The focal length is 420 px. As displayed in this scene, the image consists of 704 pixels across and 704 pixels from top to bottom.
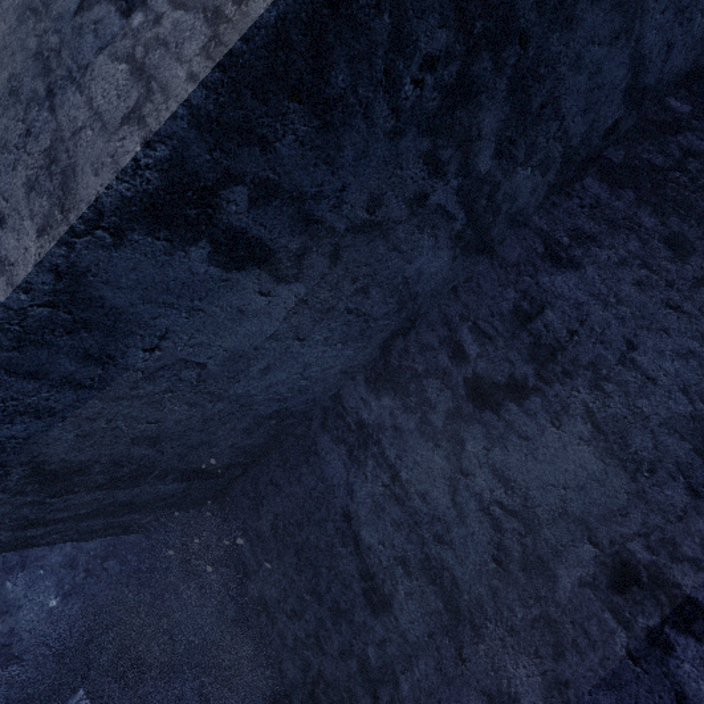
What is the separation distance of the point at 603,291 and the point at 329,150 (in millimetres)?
2186

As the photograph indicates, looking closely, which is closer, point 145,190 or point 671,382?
point 145,190

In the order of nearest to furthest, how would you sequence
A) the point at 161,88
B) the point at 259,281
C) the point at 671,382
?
the point at 161,88
the point at 259,281
the point at 671,382

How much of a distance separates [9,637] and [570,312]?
13.1 feet

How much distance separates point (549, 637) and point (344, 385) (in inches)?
85.2

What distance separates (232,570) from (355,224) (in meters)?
3.14

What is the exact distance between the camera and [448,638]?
9.38 feet

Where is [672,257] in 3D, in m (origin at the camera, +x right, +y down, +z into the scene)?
(2.16, -0.64, 2.69)

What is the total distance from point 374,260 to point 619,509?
7.02 ft

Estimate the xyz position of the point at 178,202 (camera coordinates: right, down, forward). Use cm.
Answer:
(-67, -59, 166)

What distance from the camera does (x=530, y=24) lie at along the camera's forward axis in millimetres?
1848

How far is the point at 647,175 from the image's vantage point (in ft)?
9.43

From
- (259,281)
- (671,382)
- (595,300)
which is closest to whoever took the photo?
(259,281)

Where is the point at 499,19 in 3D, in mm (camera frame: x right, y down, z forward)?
(649, -1468, 1744)

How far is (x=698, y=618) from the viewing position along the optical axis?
203cm

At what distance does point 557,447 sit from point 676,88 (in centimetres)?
280

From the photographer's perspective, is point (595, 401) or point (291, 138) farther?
point (595, 401)

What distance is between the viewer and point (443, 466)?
3.13 metres

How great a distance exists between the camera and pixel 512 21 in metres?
1.79

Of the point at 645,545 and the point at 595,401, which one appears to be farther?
the point at 595,401

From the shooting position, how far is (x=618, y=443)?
2631 millimetres

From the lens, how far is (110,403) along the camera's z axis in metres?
2.33

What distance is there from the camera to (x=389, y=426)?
341cm
